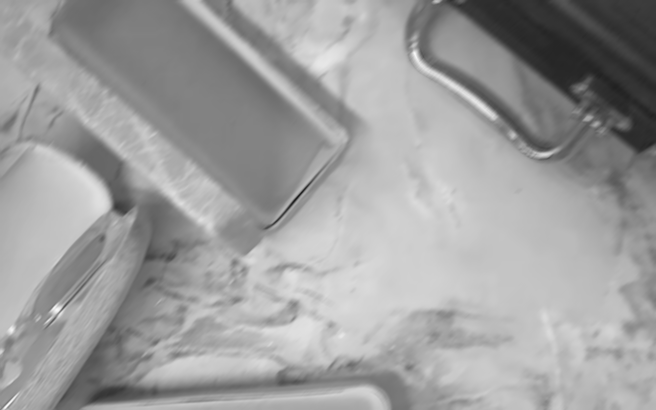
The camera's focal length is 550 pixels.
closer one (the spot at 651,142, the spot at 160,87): spot at 651,142
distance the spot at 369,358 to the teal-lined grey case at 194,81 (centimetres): 17.1
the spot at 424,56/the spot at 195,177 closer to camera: spot at 195,177
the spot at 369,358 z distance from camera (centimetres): 29.1
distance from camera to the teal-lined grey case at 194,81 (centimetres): 32.2
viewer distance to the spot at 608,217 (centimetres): 29.2
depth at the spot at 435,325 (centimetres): 29.0
